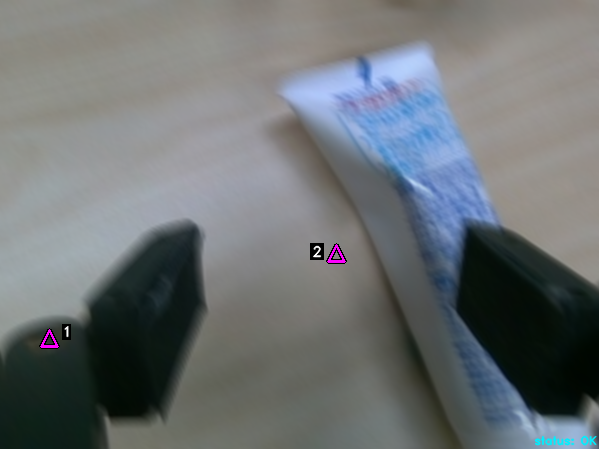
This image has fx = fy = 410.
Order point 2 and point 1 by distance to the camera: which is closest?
point 1
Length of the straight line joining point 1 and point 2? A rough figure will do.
10 cm
